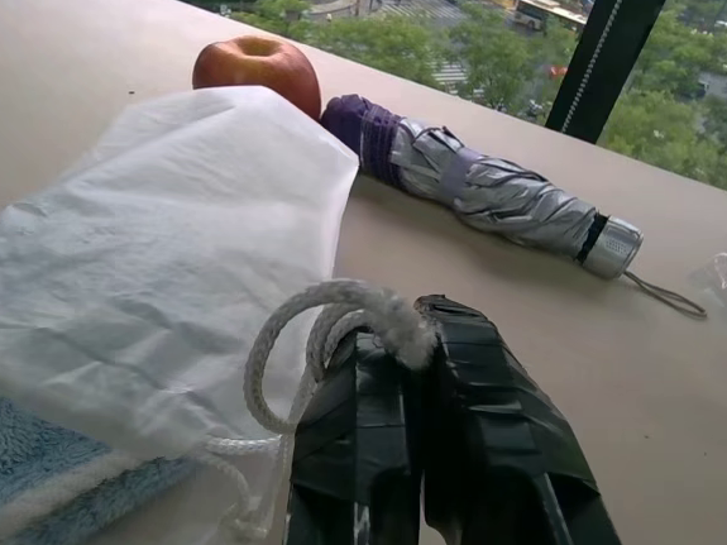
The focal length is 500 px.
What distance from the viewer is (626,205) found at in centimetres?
37.7

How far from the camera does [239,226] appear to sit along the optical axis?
17.8cm

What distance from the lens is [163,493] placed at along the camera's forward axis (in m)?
0.17

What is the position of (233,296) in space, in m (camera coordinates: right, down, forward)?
(-0.040, 0.007, 0.152)

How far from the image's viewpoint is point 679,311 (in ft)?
0.98

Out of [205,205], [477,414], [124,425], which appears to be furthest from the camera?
[205,205]

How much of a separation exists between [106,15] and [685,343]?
661mm

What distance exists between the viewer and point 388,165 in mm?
332

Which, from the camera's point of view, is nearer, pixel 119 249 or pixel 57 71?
pixel 119 249

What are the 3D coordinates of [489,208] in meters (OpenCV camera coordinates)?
(0.078, -0.040, 0.311)

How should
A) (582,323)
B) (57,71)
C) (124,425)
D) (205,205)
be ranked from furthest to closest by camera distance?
(57,71), (582,323), (205,205), (124,425)

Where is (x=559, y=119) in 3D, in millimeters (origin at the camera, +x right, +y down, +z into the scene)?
(249, -195, 635)

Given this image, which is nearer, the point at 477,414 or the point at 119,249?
the point at 477,414

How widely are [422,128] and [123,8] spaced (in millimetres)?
494

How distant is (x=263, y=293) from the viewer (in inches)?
6.21

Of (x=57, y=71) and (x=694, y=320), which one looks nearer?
(x=694, y=320)

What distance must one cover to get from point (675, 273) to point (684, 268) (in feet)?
0.03

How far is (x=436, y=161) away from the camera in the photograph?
31.7cm

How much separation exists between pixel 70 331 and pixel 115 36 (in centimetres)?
52.3

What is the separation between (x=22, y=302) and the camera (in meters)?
0.13

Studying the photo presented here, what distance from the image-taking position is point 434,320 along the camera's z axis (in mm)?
76

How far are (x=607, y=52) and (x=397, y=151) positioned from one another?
0.40 meters

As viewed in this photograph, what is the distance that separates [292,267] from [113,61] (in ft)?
1.39
